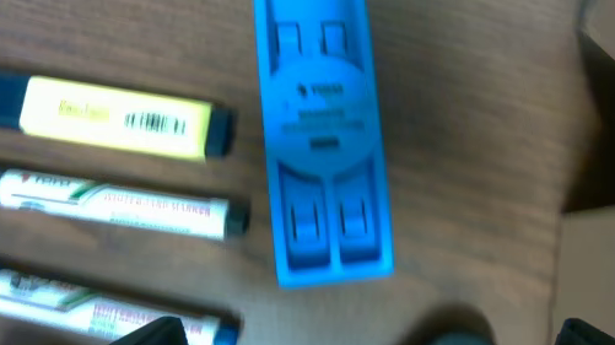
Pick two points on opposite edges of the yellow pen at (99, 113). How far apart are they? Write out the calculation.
True span ≈ 2.6 cm
Opposite edges: (95, 145), (104, 86)
Apparent span = √((104 − 95)² + (145 − 86)²) = 60 px
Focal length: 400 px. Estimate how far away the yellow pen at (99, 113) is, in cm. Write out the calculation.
Distance from the camera = focal length × true span ÷ apparent span = 400 × 2.6 ÷ 60 = 17.3 cm
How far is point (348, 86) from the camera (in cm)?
17.6
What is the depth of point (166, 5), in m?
0.195
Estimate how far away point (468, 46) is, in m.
0.218
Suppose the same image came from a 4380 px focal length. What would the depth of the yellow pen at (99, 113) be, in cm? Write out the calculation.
Distance from the camera = focal length × true span ÷ apparent span = 4380 × 2.6 ÷ 60 = 189.8 cm
